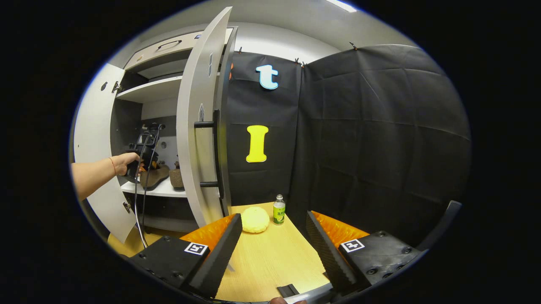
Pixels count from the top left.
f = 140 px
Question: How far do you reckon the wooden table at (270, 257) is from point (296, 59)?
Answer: 178.4 cm

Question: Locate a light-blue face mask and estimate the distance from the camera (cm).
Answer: I don't see any light-blue face mask in this image.

